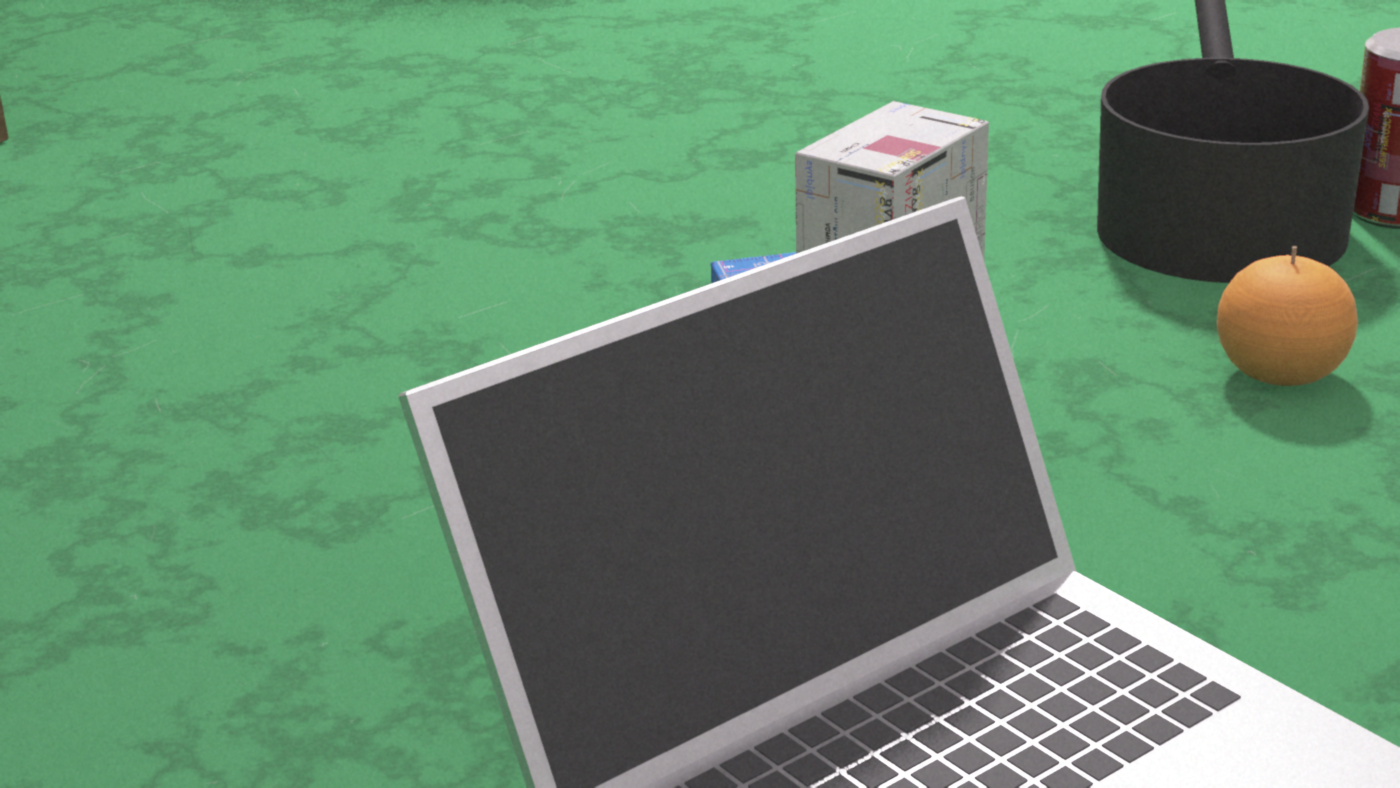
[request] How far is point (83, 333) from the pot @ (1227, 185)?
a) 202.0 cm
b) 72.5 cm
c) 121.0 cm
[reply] b
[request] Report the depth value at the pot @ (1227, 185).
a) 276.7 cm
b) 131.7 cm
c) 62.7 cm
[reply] b
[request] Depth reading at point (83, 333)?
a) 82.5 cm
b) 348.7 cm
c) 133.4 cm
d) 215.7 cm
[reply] c
